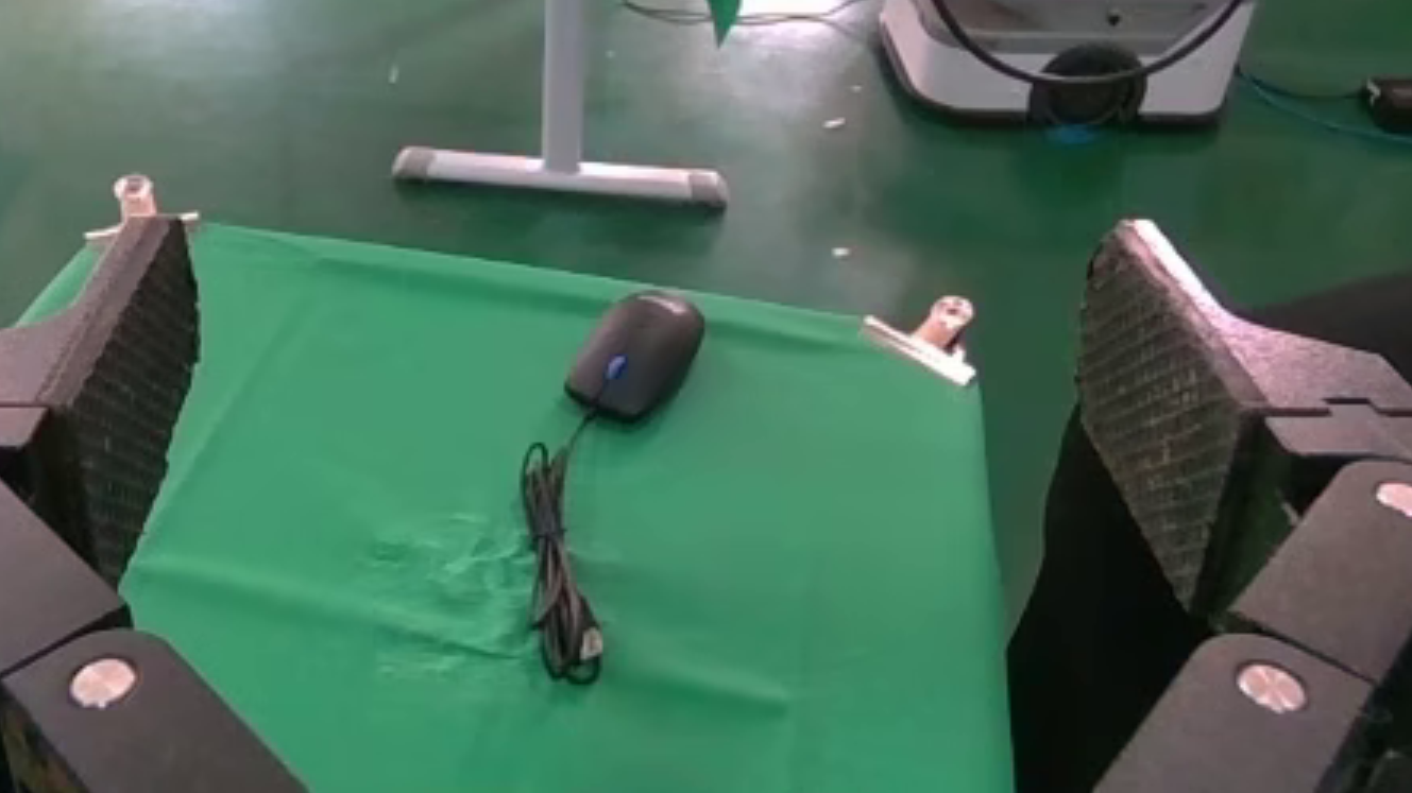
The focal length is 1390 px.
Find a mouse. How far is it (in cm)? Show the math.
Position in the image: (639, 348)
Endpoints: (593, 332), (684, 377)
Apparent size = sqrt((684 - 593)**2 + (377 - 332)**2) = 102 px
Physical size ~ 6.2 cm
Depth = focal length * physical size / apparent size = 1390 * 6.2 / 102 = 84.5 cm
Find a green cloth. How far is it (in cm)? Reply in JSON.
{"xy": [782, 517], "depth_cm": 77.2}
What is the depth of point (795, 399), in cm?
85.2
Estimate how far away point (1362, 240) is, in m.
2.510
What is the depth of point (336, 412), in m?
0.819
